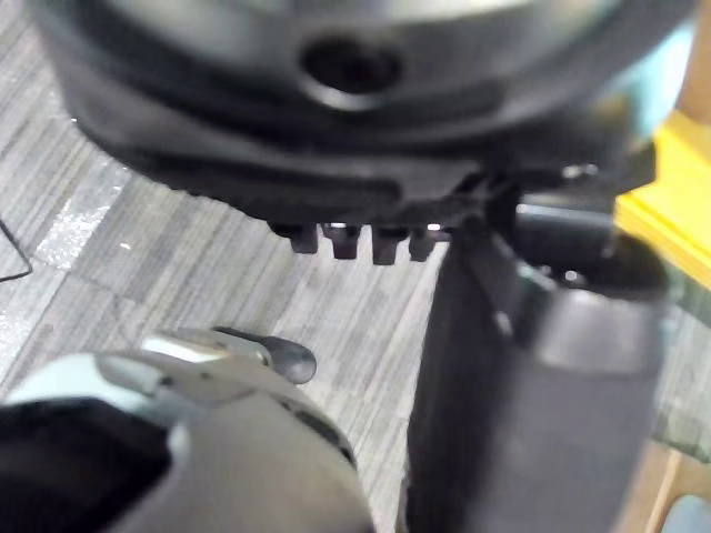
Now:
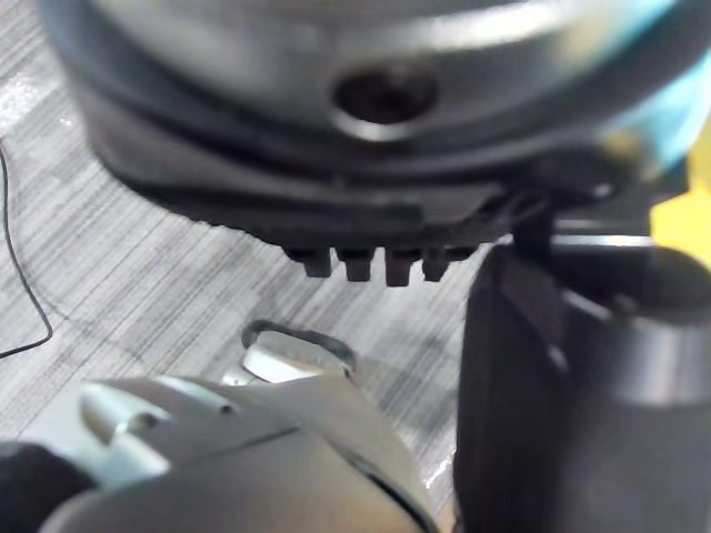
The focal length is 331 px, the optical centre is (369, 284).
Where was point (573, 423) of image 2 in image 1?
on the gripper
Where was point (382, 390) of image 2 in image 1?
hidden
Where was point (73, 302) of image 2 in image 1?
hidden
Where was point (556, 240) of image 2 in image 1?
moved
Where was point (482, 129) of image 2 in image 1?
moved
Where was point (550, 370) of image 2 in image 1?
on the gripper
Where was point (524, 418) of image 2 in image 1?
on the gripper
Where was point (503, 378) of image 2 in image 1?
on the gripper
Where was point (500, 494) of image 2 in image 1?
on the gripper
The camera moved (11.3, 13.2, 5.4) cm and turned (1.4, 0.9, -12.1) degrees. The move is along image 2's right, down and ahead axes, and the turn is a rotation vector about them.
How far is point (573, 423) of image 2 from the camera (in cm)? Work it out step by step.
Match in image 1: it moves with the camera, so can't triangulate
Estimated depth ≈ 3.8 cm
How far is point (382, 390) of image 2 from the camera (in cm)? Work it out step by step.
Match in image 1: hidden, so can't triangulate
Estimated depth ≈ 60.4 cm
